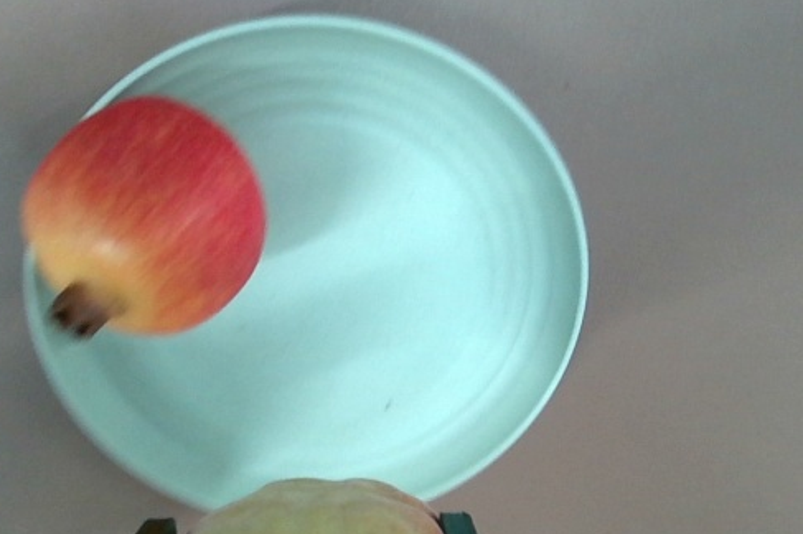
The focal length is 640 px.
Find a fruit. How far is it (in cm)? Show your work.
Pixel: (144, 203)
Endpoints: (35, 257), (255, 177)
Size in the image = √((255 - 35)² + (257 - 177)²) = 234 px
True size ≈ 7.4 cm
Distance = focal length × true size / size in the image = 640 × 7.4 / 234 = 20.2 cm
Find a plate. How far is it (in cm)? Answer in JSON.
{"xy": [398, 338], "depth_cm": 29.4}
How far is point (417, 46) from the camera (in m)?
0.223
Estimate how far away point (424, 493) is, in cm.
30.9
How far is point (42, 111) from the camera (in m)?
0.245
